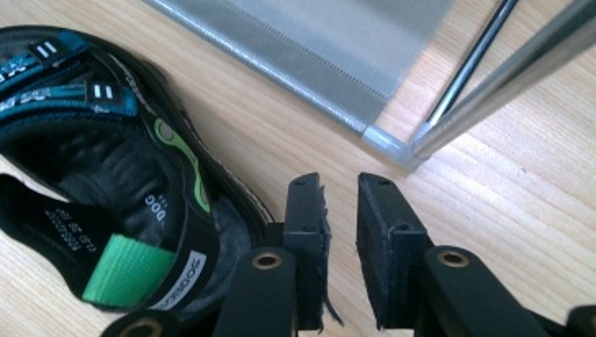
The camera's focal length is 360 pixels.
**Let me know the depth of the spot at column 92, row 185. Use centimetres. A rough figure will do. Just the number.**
18

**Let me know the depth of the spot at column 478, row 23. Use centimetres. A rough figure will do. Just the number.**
22

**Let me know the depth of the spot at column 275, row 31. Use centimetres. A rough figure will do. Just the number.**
22

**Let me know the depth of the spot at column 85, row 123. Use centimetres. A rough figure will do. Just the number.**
13

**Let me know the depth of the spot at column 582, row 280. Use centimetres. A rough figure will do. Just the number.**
19

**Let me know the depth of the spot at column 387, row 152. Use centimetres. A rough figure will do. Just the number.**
20

